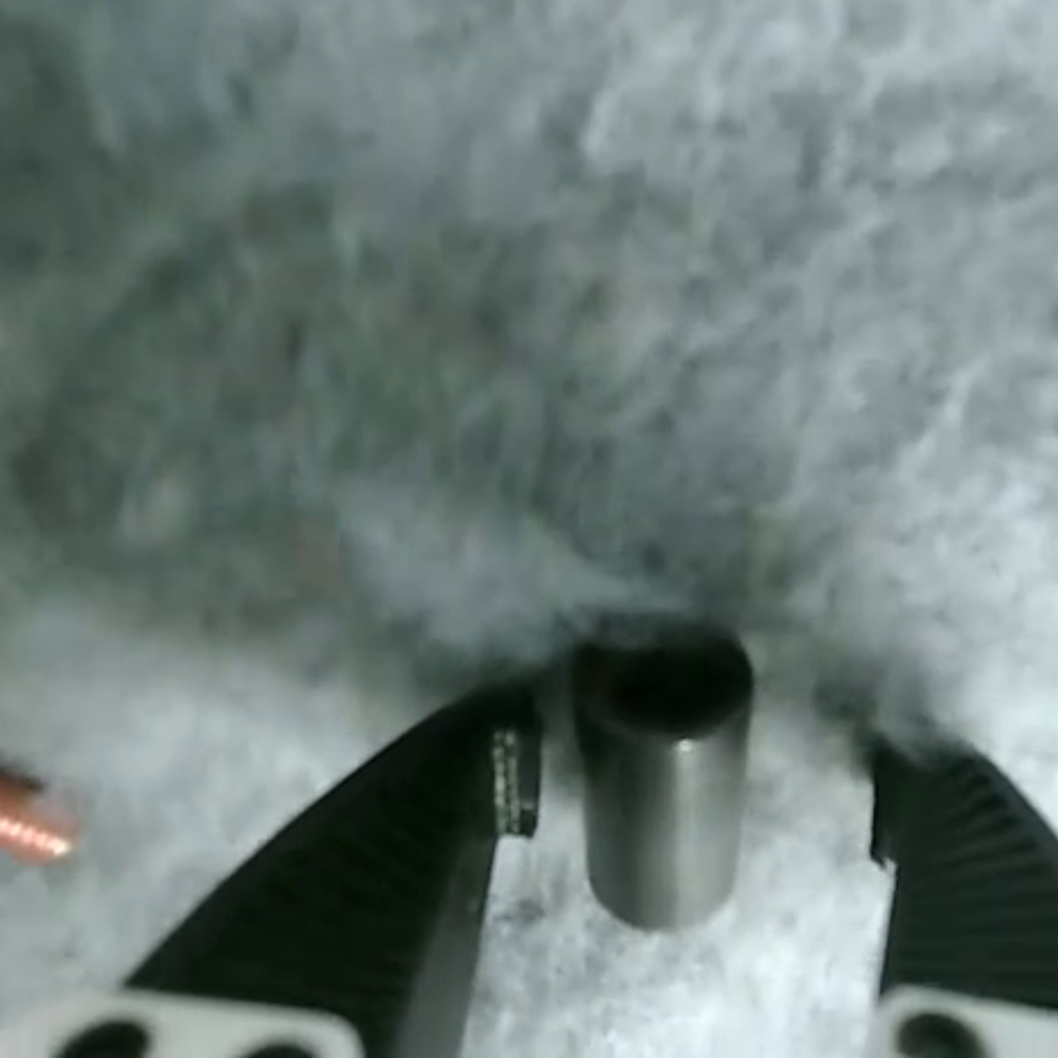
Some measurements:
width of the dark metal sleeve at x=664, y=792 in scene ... 0.02m
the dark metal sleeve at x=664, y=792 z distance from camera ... 0.11m
